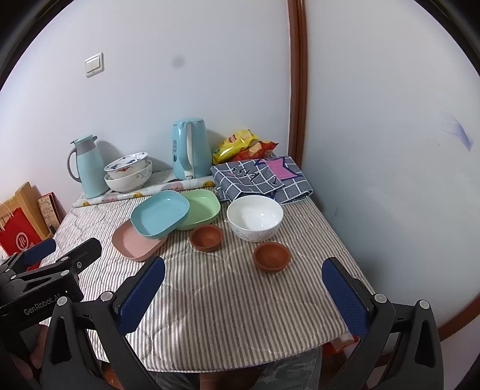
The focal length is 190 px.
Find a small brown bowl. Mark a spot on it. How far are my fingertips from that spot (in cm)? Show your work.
Where the fingertips would meet: pixel (245, 255), depth ≈ 12.9 cm
Small brown bowl: pixel (205, 237), depth ≈ 40.5 cm
Ahead = object depth − fingertip depth = 40.5 − 12.9 = 27.6 cm
Right of the fingertips ≈ -8.6 cm
Down from the fingertips ≈ 3.9 cm
Distance = √(ahead² + right² + down²) = √(27.6² + (-8.6)² + 3.9²) = 29.2 cm
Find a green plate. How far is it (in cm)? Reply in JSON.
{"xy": [204, 210], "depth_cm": 49.9}
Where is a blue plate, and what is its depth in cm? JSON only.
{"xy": [164, 211], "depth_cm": 43.4}
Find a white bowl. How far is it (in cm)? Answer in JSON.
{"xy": [255, 217], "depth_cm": 44.2}
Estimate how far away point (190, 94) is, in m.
0.585
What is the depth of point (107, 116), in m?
0.530
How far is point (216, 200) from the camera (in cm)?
49.2
